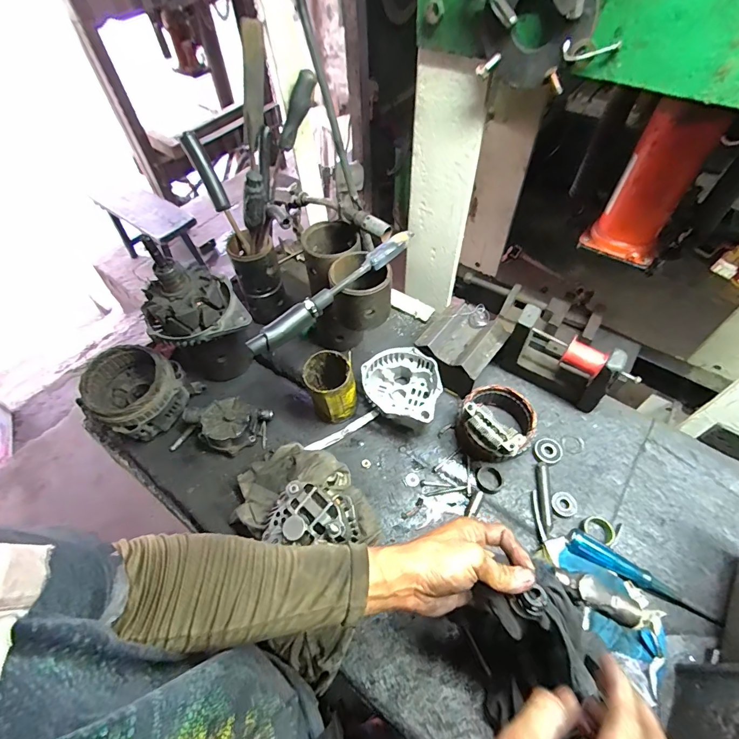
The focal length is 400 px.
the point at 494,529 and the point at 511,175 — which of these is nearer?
the point at 494,529

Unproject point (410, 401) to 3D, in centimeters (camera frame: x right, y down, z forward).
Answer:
(7.1, 5.5, 68.8)

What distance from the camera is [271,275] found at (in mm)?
725

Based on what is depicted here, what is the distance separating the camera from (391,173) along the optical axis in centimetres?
199.9

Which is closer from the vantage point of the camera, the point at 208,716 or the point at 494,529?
the point at 208,716

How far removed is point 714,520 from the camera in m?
0.581

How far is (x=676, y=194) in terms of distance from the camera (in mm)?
646

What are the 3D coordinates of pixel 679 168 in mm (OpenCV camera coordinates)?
(482, -312, 618)

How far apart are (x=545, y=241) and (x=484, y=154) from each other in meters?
1.542

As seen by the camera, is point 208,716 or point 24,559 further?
point 208,716

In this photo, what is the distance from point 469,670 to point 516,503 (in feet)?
0.734

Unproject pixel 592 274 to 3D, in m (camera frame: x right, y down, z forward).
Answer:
(1.167, -0.497, 2.086)

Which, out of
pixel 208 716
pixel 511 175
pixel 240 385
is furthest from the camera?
pixel 511 175

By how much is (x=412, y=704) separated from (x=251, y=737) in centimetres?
22.7

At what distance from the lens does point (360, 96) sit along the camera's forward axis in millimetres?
1850

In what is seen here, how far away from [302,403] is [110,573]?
453mm

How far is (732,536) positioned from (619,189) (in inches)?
22.43

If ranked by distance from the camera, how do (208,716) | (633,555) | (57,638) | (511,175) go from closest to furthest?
(57,638) → (208,716) → (633,555) → (511,175)

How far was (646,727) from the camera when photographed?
0.262 meters

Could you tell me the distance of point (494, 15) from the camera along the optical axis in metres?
0.498

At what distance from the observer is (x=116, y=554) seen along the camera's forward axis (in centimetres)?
29.9

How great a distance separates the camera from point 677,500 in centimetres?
59.8

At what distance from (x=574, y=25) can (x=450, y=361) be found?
0.447 metres
